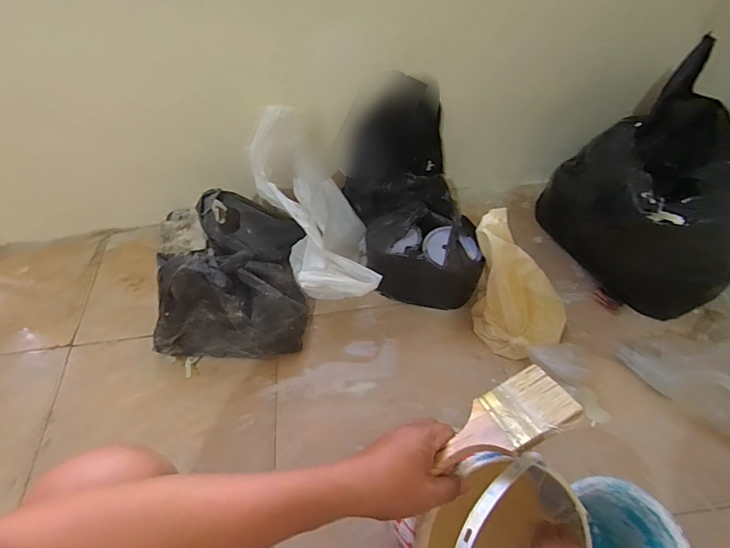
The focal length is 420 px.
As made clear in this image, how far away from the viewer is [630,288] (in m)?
0.783

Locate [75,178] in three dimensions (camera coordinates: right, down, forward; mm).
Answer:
(-653, -215, 929)

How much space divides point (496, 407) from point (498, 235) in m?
0.322

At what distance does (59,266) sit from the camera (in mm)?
931

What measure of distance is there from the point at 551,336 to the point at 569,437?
0.546 feet

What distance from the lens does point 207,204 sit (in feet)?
2.367

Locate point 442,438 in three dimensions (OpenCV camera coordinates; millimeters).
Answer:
(73, 155, 393)

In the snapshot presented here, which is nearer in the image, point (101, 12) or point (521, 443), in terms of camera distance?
point (521, 443)

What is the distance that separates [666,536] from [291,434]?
51.7cm

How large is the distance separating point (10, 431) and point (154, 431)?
0.257m

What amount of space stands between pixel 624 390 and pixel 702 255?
0.252 meters

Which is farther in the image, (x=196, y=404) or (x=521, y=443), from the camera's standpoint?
(x=196, y=404)

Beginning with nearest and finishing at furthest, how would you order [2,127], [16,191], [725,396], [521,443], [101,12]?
[521,443] < [725,396] < [101,12] < [2,127] < [16,191]

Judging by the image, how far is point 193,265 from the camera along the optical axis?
63.0 cm

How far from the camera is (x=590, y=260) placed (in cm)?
82.3

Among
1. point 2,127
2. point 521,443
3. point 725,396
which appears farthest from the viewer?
point 2,127

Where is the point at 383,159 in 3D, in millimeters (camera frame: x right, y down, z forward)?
(36, -220, 801)

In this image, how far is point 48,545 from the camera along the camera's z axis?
23.4 centimetres

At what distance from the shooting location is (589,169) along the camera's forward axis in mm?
745

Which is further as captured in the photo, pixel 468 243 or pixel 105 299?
pixel 105 299

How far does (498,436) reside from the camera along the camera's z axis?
1.251 ft

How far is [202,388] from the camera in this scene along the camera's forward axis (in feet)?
2.436

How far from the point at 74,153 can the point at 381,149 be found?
0.671m
